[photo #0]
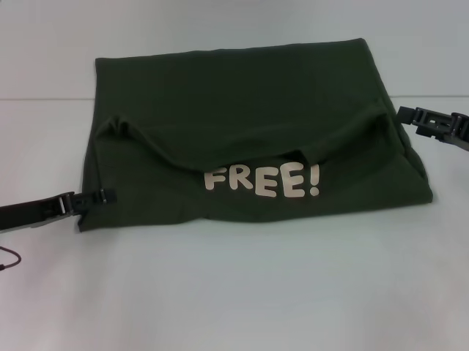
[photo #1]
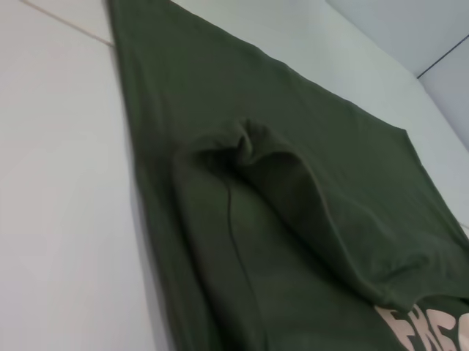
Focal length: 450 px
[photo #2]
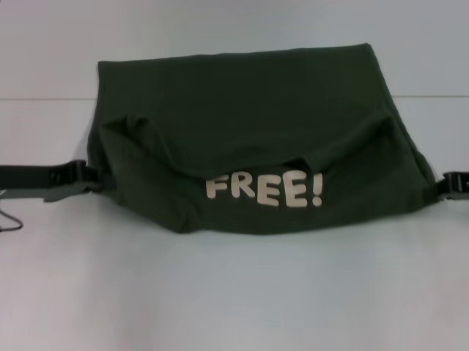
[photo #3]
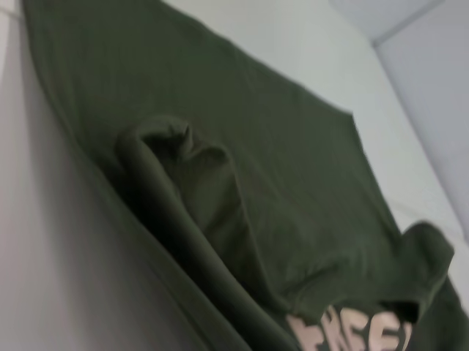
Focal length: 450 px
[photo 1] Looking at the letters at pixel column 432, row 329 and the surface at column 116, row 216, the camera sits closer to the surface at column 116, row 216.
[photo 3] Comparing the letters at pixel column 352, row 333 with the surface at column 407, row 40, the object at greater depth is the surface at column 407, row 40.
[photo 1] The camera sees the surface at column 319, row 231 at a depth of 31.4 centimeters.
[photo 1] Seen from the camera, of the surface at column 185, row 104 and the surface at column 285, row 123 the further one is the surface at column 285, row 123.
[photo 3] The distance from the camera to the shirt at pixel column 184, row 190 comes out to 31.9 centimeters.
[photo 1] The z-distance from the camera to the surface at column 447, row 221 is 58.4 centimeters.
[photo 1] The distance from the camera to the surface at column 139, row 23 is 37.1 centimeters.
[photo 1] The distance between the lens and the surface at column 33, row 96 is 24.9 centimeters.
